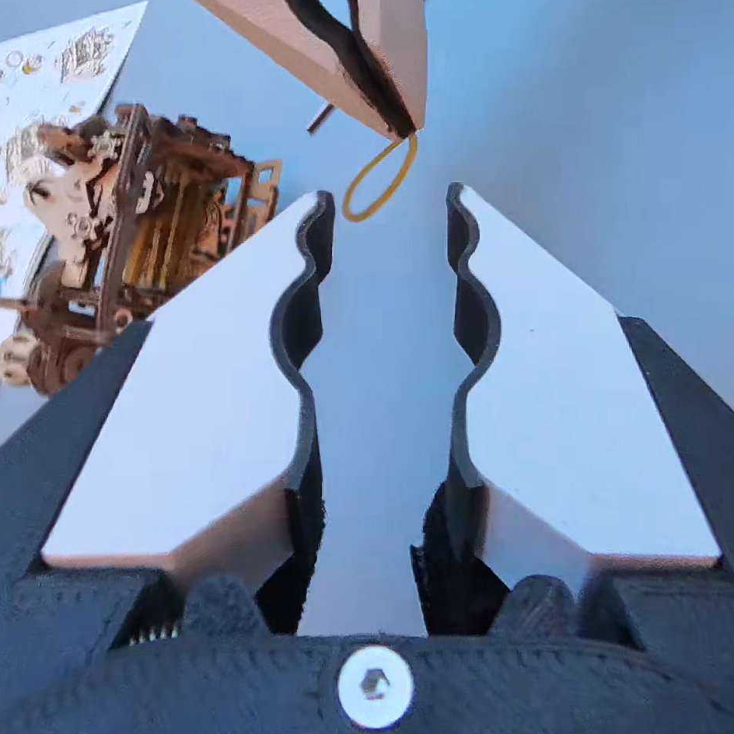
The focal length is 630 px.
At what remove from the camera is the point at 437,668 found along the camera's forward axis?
0.186 feet

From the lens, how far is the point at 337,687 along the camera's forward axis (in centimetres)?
5.7

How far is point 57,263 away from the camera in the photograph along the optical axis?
21.7cm

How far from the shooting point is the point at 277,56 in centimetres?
13.3

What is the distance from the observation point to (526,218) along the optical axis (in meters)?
0.212

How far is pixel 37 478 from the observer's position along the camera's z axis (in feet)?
0.252

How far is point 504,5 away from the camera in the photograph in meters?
0.243

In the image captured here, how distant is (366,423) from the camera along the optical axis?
0.216 m
